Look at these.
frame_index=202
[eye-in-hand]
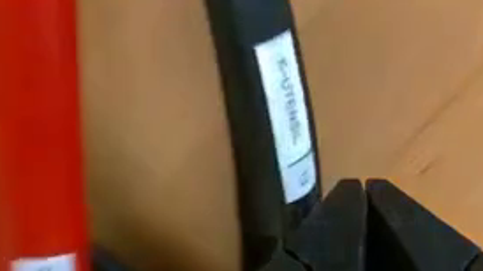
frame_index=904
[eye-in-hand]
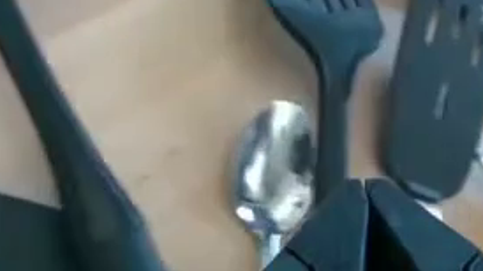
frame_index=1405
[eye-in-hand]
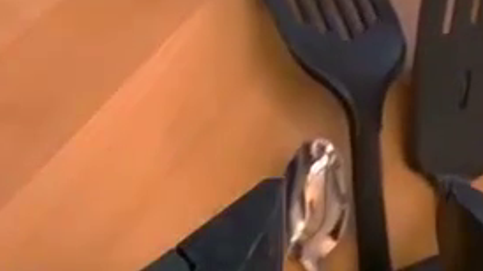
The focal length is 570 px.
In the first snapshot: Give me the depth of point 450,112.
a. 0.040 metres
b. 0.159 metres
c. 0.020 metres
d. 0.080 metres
b
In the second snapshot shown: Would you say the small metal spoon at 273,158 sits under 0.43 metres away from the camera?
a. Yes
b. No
a
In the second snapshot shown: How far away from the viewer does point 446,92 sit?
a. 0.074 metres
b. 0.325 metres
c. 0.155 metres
b
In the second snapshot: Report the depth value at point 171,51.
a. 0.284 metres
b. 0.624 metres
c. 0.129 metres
a
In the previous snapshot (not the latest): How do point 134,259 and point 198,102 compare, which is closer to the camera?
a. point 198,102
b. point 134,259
b
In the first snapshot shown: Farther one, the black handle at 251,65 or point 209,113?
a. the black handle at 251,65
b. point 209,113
b
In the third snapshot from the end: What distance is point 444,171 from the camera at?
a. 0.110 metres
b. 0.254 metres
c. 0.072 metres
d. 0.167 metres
d
